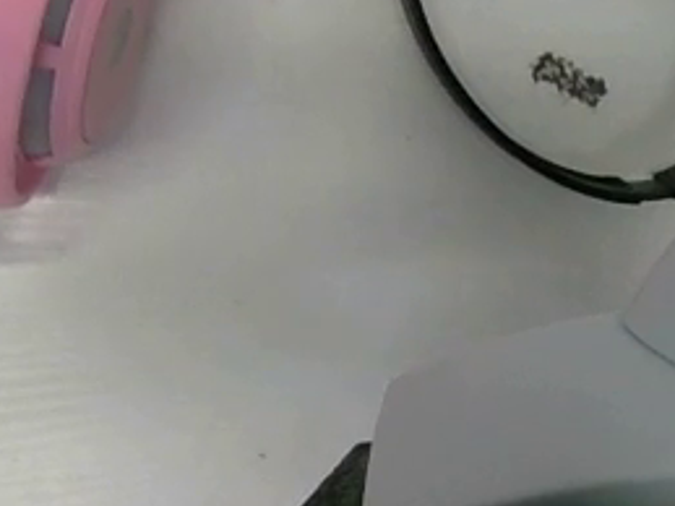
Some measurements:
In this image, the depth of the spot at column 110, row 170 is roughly 325 mm.
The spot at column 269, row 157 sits 334 mm from the camera.
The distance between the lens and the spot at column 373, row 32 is 337 mm.
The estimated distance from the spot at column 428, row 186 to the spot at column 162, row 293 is 93 mm.
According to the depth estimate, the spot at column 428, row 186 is 346 mm from the camera.
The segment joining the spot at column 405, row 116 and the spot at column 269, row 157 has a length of 47 mm.
